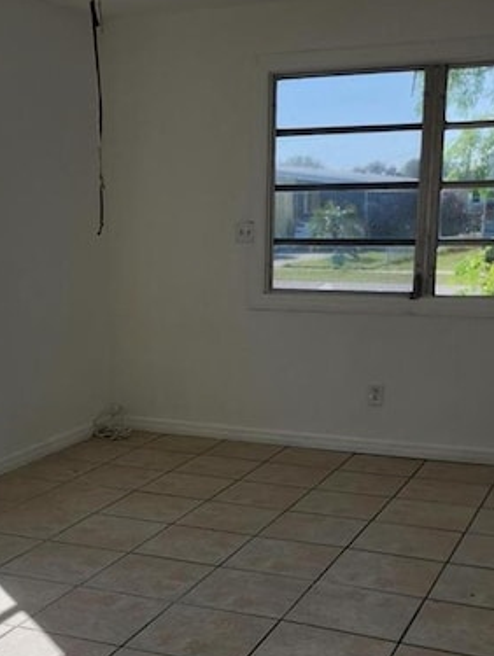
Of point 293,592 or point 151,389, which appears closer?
point 293,592

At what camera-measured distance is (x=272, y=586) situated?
10.9ft

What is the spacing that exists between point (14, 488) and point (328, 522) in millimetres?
1537

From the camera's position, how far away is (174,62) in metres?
5.37

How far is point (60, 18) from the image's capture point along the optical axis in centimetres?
510

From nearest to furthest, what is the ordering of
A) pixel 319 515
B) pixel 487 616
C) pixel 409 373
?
1. pixel 487 616
2. pixel 319 515
3. pixel 409 373

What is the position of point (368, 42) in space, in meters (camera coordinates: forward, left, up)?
(4.98, -0.60, 1.42)

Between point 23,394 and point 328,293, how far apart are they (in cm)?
173

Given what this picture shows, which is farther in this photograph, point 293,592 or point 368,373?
point 368,373

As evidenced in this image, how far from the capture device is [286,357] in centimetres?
532

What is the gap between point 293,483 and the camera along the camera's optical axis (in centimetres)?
463

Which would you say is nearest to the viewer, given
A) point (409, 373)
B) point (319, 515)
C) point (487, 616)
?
point (487, 616)

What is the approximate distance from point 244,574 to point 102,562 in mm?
552

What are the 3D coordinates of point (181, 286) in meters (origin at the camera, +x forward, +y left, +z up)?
(5.50, 0.39, 0.23)

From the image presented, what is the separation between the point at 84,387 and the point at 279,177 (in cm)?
161

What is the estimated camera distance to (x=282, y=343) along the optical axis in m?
5.32

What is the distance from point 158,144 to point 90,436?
1718 millimetres

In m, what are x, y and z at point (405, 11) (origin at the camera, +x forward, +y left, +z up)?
(4.90, -0.76, 1.54)

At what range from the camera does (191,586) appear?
3313 mm

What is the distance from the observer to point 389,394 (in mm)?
5140

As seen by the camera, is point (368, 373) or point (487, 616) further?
point (368, 373)

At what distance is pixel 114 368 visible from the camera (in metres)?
5.72

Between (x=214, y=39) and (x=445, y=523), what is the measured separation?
2.87 meters
